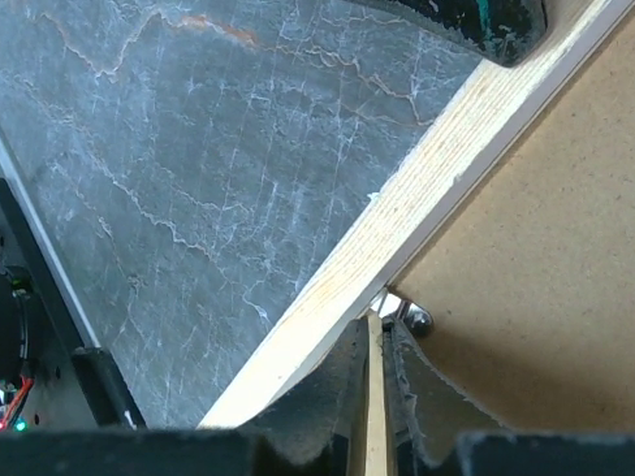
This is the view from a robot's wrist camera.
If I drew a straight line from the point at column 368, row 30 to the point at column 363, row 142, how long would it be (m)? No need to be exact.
0.03 metres
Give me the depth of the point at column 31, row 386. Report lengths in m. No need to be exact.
0.32 metres
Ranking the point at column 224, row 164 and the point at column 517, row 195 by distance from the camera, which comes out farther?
The point at column 224, row 164
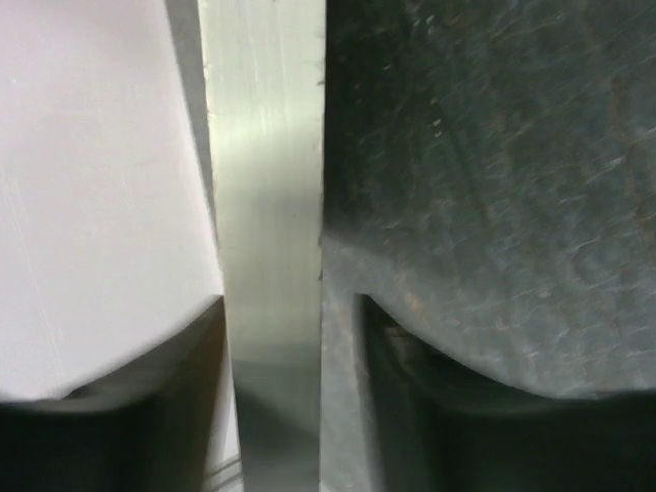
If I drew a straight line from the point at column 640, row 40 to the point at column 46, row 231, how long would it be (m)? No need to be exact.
0.59 metres
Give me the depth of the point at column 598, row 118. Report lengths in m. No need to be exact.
0.21 metres
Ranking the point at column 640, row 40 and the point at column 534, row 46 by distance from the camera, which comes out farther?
The point at column 534, row 46
